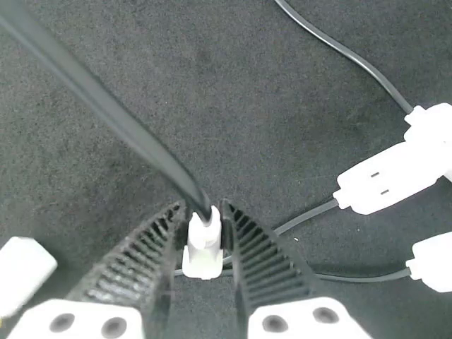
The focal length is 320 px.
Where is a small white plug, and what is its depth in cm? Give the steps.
Location: (203, 248)
Edges: (187, 242), (220, 242)
Size in pixels = 220 − 187 = 33 px
Physical size ≈ 1.2 cm
Distance = focal length × physical size / size in pixels = 320 × 1.2 / 33 = 11.6 cm
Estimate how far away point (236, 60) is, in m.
0.219
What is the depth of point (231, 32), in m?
0.220
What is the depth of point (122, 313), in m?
0.074
